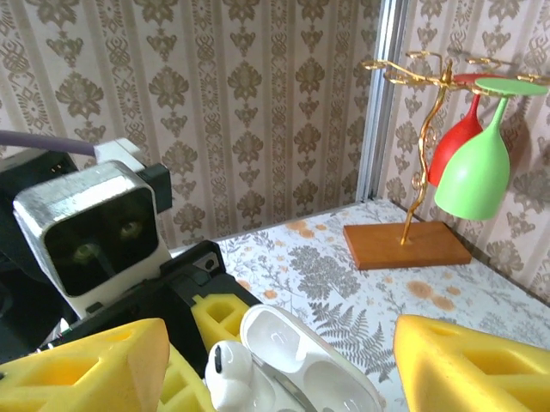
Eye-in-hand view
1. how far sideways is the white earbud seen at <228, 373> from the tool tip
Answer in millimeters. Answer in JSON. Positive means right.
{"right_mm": -19}
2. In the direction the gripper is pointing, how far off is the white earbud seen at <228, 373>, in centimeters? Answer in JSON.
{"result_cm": 1.2}
